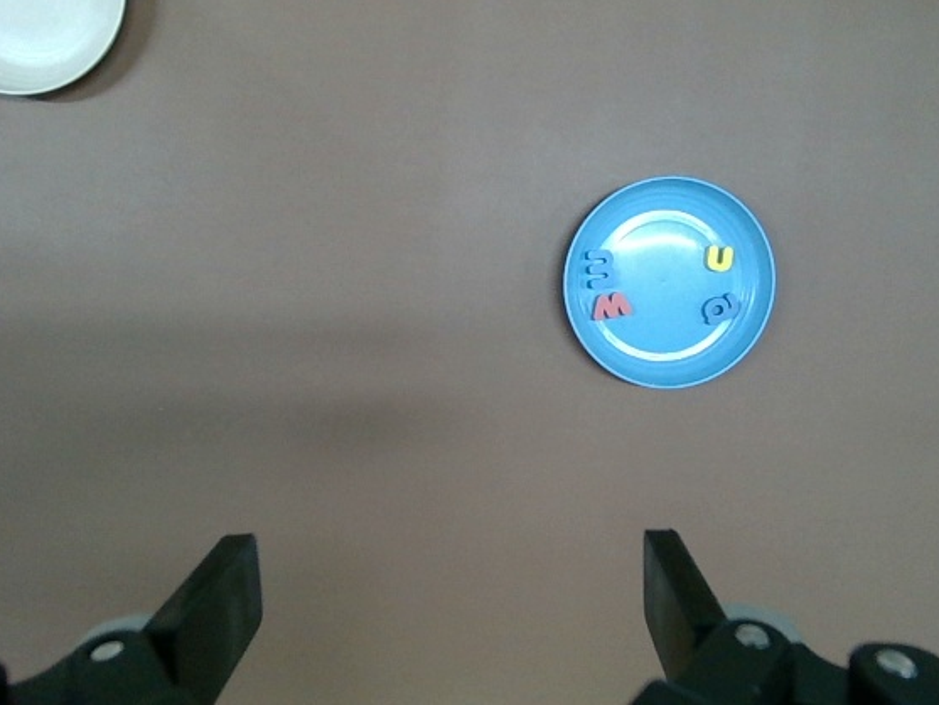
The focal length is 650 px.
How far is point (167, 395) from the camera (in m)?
0.631
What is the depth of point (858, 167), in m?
0.615
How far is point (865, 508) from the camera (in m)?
0.646
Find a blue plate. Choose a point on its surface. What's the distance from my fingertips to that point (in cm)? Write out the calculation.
Where the fingertips would meet: pixel (453, 540), depth: about 16.4 cm
Blue plate: pixel (670, 274), depth: about 62.1 cm
Ahead = object depth - fingertip depth = 62.1 - 16.4 = 45.7 cm
Right of the fingertips: about 17.6 cm
Down from the fingertips: about -8.7 cm
Distance = sqrt(ahead^2 + right^2 + down^2) = sqrt(45.7^2 + 17.6^2 + (-8.7)^2) = 49.7 cm
